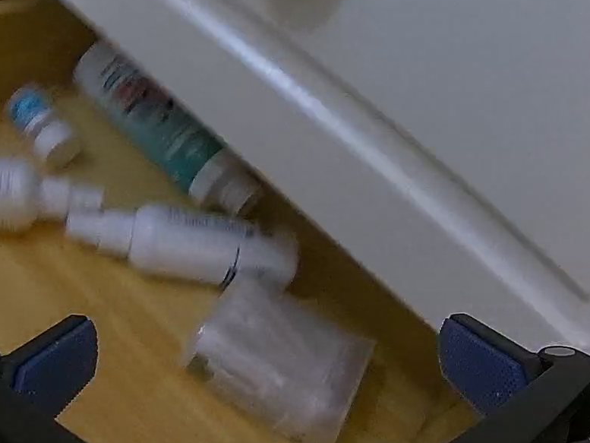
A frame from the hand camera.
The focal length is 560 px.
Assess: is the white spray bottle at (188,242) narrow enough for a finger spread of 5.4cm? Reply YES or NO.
YES.
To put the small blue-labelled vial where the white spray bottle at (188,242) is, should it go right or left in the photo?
right
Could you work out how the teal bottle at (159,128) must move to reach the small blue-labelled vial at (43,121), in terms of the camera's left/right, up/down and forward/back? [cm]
left 7.0, then up 0.4, then back 2.3
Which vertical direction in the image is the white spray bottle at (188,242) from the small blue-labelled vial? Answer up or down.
down
